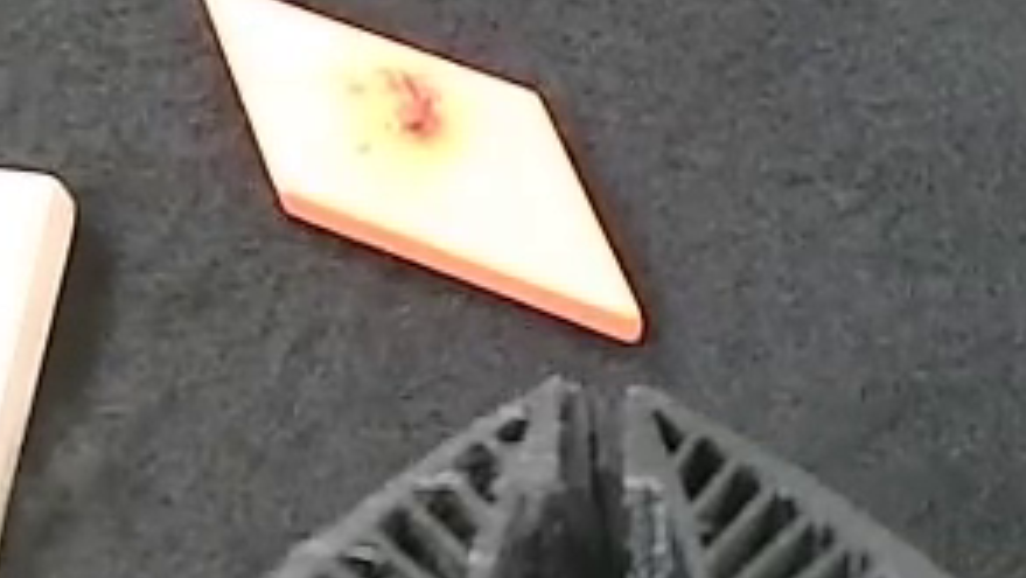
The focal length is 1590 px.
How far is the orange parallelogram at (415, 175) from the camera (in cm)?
20.4
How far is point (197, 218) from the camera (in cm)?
20.3
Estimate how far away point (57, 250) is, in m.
0.20
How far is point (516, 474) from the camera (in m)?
0.12
